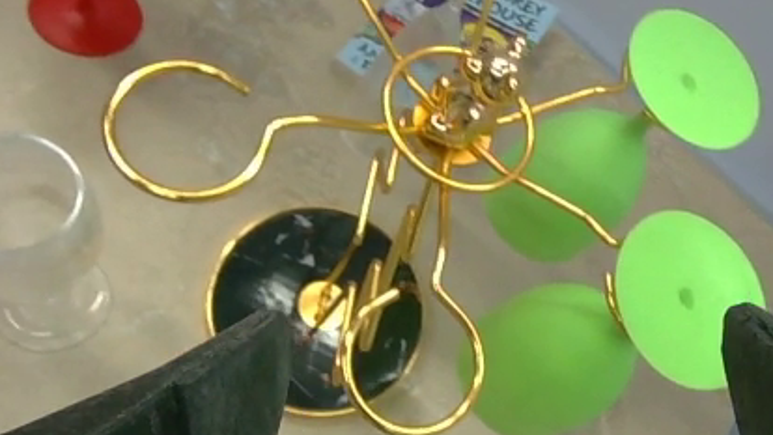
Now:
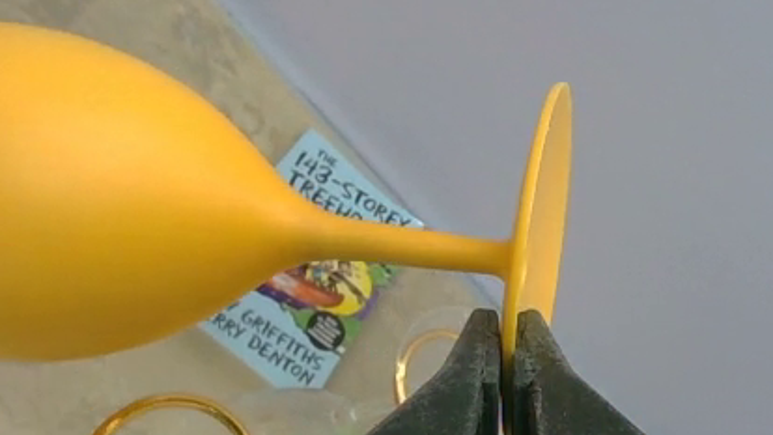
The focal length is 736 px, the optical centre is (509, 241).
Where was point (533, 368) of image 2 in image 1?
on the gripper
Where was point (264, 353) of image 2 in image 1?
hidden
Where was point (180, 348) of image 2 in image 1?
[354, 102]
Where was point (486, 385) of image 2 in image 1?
on the gripper
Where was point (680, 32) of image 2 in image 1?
out of view
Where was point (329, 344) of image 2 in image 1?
hidden
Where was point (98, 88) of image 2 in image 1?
out of view
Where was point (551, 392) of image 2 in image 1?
on the gripper
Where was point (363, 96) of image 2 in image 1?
out of view
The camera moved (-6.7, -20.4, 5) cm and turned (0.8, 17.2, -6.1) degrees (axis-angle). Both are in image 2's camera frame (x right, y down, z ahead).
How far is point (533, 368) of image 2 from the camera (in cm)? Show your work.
Match in image 1: it moves with the camera, so can't triangulate
Depth ≈ 10.9 cm
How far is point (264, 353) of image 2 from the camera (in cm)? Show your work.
Match in image 1: hidden, so can't triangulate
Depth ≈ 52.4 cm
